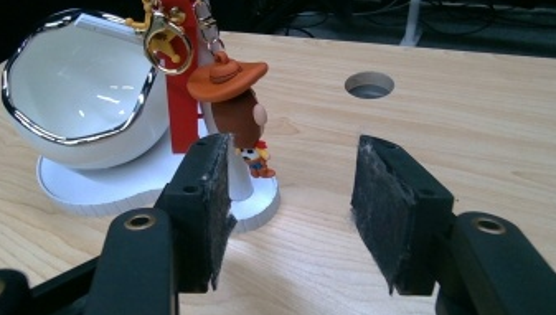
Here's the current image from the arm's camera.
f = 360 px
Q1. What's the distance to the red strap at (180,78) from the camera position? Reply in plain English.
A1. Roughly 17.8 cm.

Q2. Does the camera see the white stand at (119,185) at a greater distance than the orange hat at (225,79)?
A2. Yes

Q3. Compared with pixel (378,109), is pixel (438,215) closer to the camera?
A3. Yes

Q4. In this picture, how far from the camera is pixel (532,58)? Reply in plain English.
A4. It's 37.2 cm away.

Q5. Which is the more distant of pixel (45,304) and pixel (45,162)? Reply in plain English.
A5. That would be pixel (45,162).

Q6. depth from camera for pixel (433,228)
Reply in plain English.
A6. Depth: 7.6 cm.

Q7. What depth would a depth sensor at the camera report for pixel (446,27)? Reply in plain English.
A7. Somewhere near 165.1 cm.

